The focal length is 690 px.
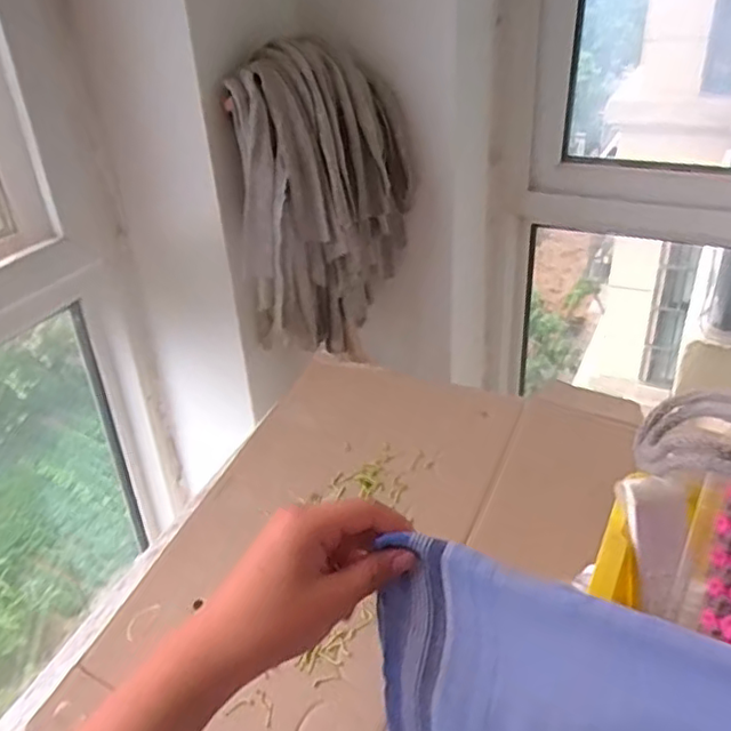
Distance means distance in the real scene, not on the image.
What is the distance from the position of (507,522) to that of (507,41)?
0.757m

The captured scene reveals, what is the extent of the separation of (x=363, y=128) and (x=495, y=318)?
1.646 ft

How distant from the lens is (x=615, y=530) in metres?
0.480

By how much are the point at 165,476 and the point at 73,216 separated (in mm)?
484

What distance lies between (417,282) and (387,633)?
747mm

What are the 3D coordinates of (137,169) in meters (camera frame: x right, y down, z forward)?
(-0.311, -0.267, 0.946)

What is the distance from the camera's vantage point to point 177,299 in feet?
3.544

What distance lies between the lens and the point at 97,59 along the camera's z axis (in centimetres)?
88.1

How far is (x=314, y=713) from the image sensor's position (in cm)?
51.8

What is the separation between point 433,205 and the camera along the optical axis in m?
1.015

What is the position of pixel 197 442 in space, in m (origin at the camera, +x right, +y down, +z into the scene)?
(-0.296, 0.135, 1.219)

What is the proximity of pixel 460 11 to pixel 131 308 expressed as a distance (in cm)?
61.8

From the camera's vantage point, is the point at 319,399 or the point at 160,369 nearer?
the point at 319,399

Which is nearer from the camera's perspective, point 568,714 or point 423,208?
point 568,714

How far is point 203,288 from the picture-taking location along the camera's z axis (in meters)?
1.095

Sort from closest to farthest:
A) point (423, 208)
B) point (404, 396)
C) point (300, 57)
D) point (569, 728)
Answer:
point (569, 728), point (404, 396), point (300, 57), point (423, 208)

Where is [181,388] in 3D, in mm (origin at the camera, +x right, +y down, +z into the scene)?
(-307, 39, 1156)

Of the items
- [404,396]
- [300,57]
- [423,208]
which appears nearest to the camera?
[404,396]

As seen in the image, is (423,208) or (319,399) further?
(423,208)

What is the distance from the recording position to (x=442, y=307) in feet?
3.559

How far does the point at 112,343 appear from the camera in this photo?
3.509 feet

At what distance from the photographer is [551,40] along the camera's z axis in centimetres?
101.8

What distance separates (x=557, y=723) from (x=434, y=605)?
76 mm
